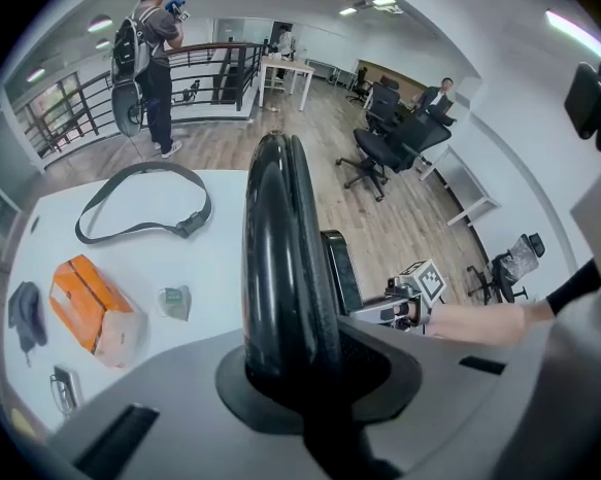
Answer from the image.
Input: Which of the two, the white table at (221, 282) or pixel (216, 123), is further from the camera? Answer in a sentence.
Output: Of the white table at (221, 282) and pixel (216, 123), the one sitting further away is pixel (216, 123).
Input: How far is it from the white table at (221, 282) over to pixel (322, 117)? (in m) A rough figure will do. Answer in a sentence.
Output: distance from the white table at (221, 282) to pixel (322, 117) is roughly 3.1 meters
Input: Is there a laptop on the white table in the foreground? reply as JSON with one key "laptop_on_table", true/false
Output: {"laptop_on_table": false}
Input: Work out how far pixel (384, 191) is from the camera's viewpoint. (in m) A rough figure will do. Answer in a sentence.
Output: Pixel (384, 191) is at a depth of 1.7 meters.
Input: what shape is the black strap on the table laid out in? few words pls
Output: An open, uneven loop
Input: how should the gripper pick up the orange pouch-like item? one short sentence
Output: Grip it gently across its narrower width, since it looks soft and could deform.
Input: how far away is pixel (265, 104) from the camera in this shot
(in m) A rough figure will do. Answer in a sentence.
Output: The distance between the lens and pixel (265, 104) is 2.2 meters.
